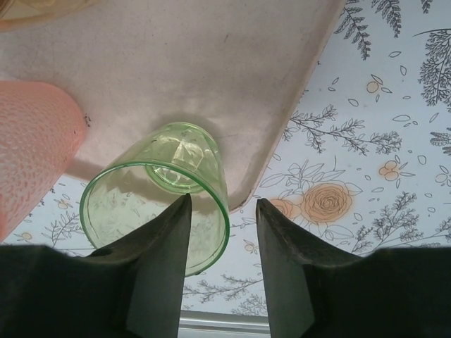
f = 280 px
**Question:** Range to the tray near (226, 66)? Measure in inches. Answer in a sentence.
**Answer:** The tray near (226, 66) is at a depth of 6.8 inches.

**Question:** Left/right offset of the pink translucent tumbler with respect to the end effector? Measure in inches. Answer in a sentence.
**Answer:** Lining my fingers up with the pink translucent tumbler takes a sideways move of 3.7 inches left.

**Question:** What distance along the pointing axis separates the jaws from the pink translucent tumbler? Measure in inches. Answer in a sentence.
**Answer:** Measured along the approach axis, the fingertips are short of the pink translucent tumbler by 1.0 inches.

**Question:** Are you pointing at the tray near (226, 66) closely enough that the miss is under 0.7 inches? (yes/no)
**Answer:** No.

